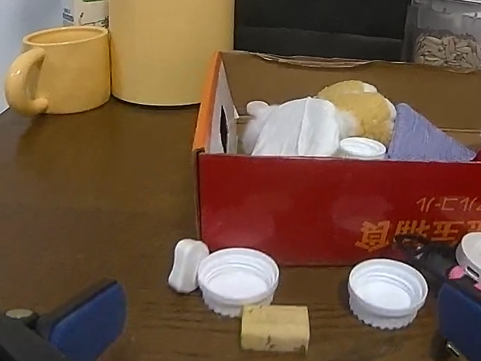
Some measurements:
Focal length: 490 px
Sweeping your eyes across the image from left to right, which do you reach first, the yellow mug @ (60,74) or the yellow block @ (269,327)?
Answer: the yellow mug
Does reaching the small white cap @ (385,291) with the camera take a longer move than reaching the yellow mug @ (60,74)?
Answer: no
If someone named the wrong side of the yellow mug @ (60,74) for the yellow block @ (269,327) from the camera's view, which side would a correction say: left or right?
Answer: right
Would a positive result for the width of the yellow block @ (269,327) minus the width of the yellow mug @ (60,74) indicate a calculation mistake?
Answer: yes
